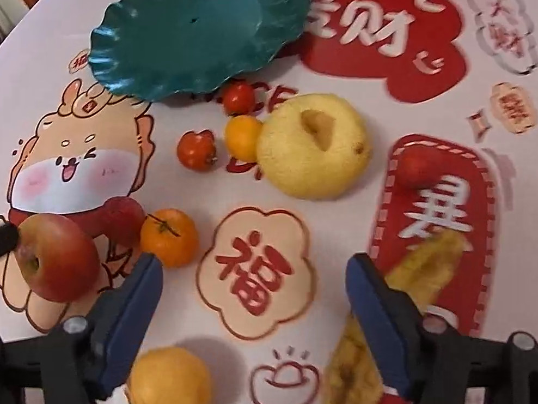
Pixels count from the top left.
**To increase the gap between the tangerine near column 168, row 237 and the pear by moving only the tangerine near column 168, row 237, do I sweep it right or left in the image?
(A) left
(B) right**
A

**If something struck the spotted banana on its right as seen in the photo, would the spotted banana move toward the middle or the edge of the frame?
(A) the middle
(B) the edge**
A

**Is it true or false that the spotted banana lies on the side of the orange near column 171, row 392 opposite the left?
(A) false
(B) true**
B

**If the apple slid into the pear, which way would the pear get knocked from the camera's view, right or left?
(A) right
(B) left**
A

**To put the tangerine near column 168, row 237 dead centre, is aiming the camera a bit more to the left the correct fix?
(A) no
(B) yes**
B

